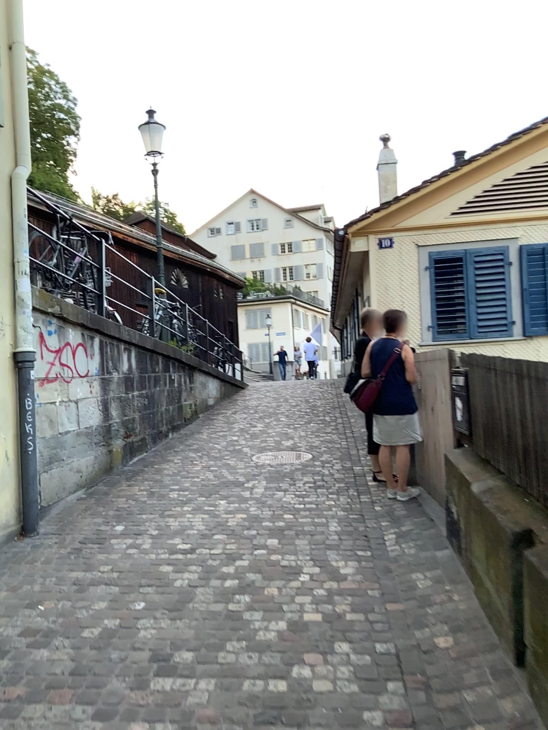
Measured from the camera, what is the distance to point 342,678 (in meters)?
2.53

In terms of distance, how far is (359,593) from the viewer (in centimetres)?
330

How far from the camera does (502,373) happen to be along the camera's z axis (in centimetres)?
288

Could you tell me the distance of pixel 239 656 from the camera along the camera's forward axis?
2.72 metres

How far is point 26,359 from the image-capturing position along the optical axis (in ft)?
14.9

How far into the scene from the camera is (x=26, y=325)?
4.55 metres

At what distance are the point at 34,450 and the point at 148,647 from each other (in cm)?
233

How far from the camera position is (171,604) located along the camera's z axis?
3229mm

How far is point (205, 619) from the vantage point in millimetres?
3062

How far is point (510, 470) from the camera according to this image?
288 centimetres

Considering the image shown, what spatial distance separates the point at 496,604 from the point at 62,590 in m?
2.32

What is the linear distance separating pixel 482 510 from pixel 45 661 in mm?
2092

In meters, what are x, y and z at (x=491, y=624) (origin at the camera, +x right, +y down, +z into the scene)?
(1.00, 1.22, 2.77)

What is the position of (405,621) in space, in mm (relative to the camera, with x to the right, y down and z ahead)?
(644, 1286, 2943)

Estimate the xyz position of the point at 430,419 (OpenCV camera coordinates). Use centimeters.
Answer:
(118, 46, 452)
